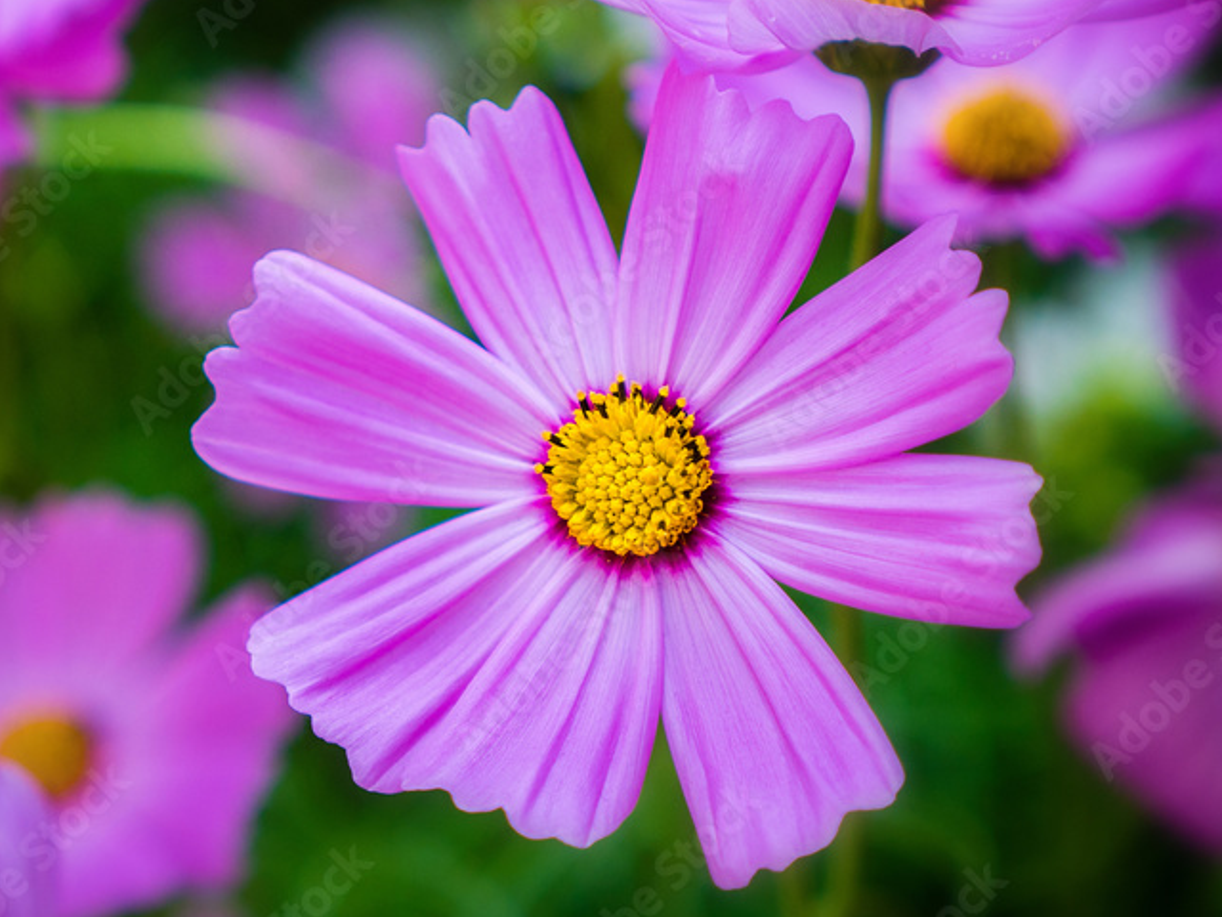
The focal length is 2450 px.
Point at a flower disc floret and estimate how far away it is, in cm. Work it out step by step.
Position in the image: (629, 470)
Edge pixels: (619, 375), (638, 556)
Size in pixels = √((638 − 619)² + (556 − 375)²) = 182 px
Real size ≈ 1.6 cm
Depth = focal length × real size ÷ size in pixels = 2450 × 1.6 ÷ 182 = 21.5 cm
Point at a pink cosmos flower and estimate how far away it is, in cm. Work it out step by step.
Position in the image: (629, 480)
Edge pixels: (256, 623), (1007, 383)
Size in pixels = √((1007 − 256)² + (623 − 383)²) = 788 px
Real size ≈ 6.7 cm
Depth = focal length × real size ÷ size in pixels = 2450 × 6.7 ÷ 788 = 20.8 cm
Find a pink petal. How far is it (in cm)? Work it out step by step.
Position in the image: (482, 671)
Edge pixels: (260, 621), (653, 709)
Size in pixels = √((653 − 260)² + (709 − 621)²) = 403 px
Real size ≈ 3.4 cm
Depth = focal length × real size ÷ size in pixels = 2450 × 3.4 ÷ 403 = 20.7 cm
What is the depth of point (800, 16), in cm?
19.4
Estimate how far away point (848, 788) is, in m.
0.198
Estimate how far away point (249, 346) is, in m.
0.211
